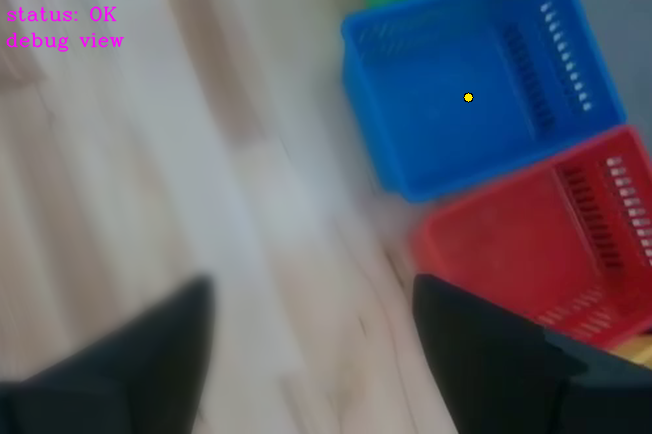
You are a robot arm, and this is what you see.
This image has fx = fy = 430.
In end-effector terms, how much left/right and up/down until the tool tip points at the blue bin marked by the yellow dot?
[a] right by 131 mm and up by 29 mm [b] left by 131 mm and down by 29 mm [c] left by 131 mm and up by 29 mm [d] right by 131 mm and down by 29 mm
[a]
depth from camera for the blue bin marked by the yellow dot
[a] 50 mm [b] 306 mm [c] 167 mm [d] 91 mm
[b]
